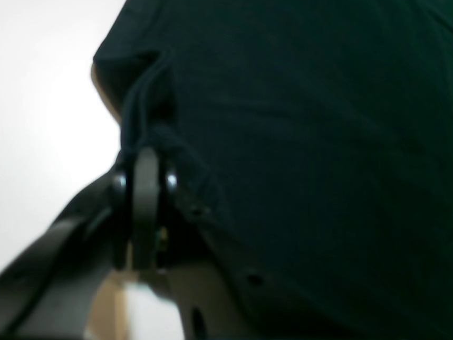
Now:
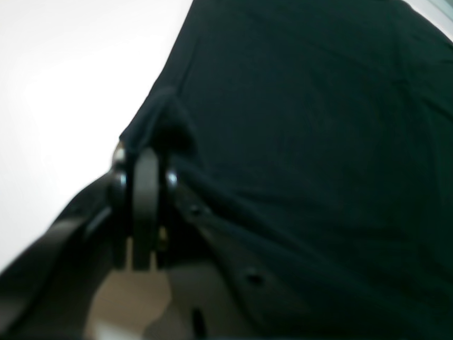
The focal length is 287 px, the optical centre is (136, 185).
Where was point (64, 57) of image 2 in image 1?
out of view
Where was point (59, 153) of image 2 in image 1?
[29, 71]
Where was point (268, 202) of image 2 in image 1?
[273, 121]
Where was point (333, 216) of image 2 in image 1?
[345, 134]
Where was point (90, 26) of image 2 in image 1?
out of view
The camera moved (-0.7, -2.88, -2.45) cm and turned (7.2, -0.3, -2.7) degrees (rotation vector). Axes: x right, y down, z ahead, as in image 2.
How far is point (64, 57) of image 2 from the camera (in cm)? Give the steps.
Same point in image 1: out of view, so can't triangulate
Depth ≈ 24.8 cm
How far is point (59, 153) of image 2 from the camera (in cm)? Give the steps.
Same point in image 1: (29, 71)
Lens distortion: small
With the camera's turn undone = (29, 71) rotated by (-7.2, 0.3, 2.7) degrees = (39, 107)
Shift in y = 107 - 153 = -46 px
Pixels from centre = 107 - 185 = -78 px
Depth = (focal length · move down - pixels from centre · move ahead) / shift = (287 · (-2.88) - (-78) · (-2.45)) / (-46) = (-826.56 - 191.1) / (-46) = -1017.66 / (-46) = 22.1 cm
